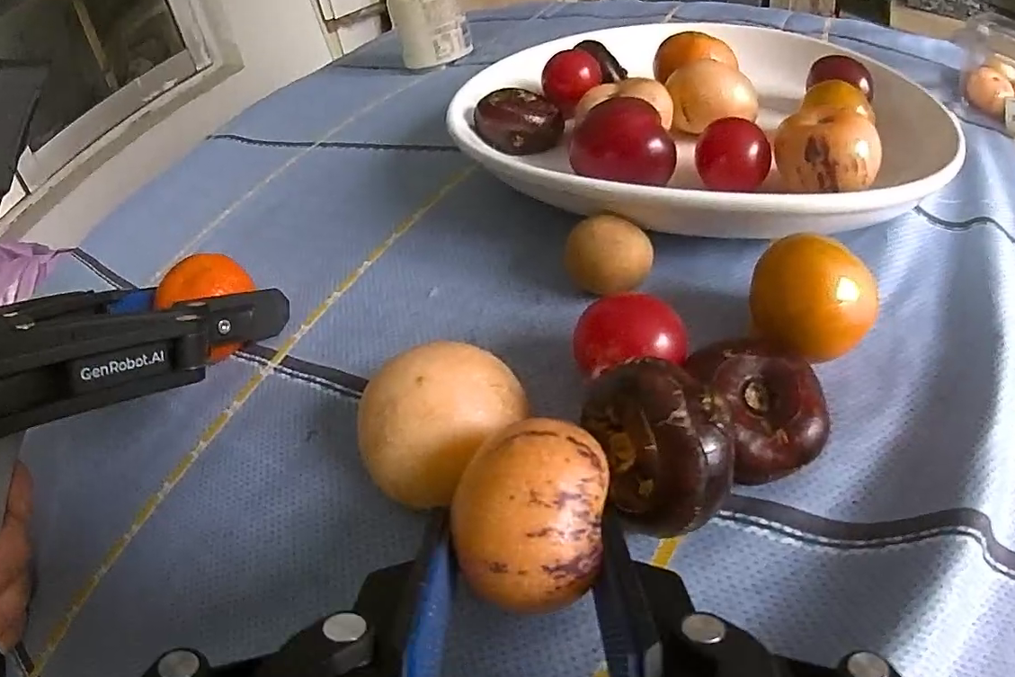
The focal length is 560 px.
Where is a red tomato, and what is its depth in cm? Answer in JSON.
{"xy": [617, 329], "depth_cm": 13.9}
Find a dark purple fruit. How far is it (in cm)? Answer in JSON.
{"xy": [771, 394], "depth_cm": 12.5}
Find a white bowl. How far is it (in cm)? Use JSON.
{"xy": [921, 138], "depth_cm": 19.2}
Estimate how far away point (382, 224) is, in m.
0.248
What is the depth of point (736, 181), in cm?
18.1
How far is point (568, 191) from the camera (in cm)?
17.6
